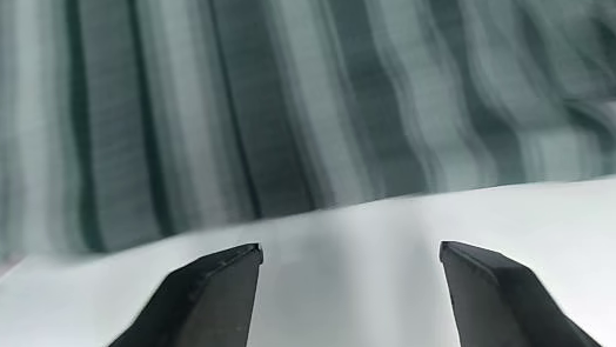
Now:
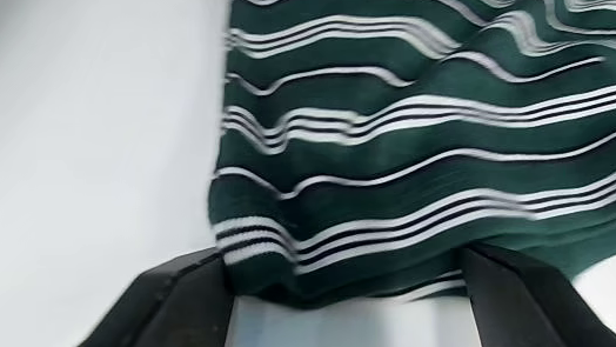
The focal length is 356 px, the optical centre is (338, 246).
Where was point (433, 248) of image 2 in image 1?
moved
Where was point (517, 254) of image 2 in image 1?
on the gripper
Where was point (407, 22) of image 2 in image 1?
out of view
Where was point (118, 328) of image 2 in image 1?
on the gripper
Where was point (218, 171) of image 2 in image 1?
moved
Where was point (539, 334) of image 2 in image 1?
on the gripper
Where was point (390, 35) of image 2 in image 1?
out of view
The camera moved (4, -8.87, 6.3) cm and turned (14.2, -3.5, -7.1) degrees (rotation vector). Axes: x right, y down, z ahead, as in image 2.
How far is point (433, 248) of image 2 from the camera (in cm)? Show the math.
In image 1: it moved, so can't triangulate
Depth by eye ≈ 9.3 cm
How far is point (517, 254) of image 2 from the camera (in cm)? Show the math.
In image 1: it moves with the camera, so can't triangulate
Depth by eye ≈ 7.8 cm
